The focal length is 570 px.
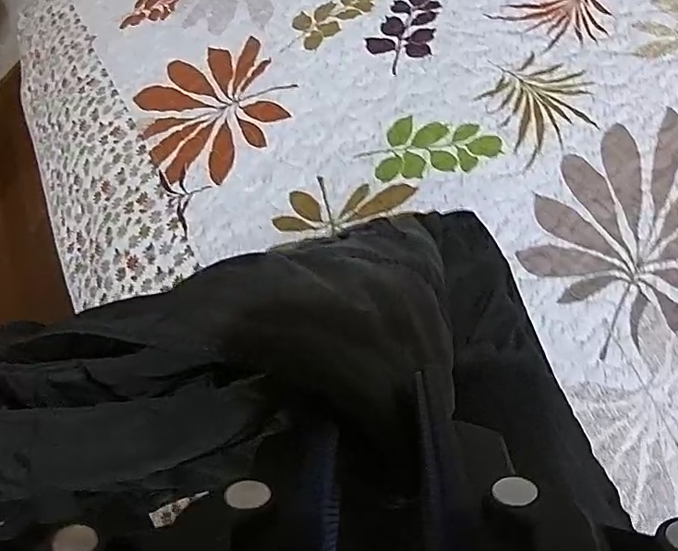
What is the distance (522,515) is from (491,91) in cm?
40.0

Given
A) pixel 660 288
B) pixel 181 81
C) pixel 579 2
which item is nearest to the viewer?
pixel 660 288

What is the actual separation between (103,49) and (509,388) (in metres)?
0.577

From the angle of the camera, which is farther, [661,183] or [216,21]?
[216,21]

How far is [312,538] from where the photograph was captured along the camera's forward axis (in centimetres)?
7.4

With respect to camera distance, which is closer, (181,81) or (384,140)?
(384,140)

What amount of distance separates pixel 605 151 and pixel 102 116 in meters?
0.491

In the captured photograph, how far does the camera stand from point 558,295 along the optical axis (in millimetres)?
353

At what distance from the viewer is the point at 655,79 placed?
0.373 m

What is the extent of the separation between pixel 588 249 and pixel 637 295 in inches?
1.83

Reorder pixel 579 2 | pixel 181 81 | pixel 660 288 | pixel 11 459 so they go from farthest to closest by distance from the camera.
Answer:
pixel 181 81 → pixel 579 2 → pixel 660 288 → pixel 11 459

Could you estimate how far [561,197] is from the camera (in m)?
0.375

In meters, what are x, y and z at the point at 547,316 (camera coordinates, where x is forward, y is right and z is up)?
(0.351, 0.134, -0.028)

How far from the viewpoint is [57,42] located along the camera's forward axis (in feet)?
2.146

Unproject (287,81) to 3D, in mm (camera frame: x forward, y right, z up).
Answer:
(482, -47, 170)

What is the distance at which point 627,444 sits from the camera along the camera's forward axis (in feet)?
0.989

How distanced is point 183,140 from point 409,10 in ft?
0.782

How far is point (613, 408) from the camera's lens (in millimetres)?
313

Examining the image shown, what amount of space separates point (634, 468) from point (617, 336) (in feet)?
0.279

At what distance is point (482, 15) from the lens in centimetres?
44.4

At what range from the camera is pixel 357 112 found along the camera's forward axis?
449mm

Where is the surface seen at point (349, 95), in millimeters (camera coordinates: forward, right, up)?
(456, 8, 149)

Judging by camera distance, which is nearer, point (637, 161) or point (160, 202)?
point (637, 161)
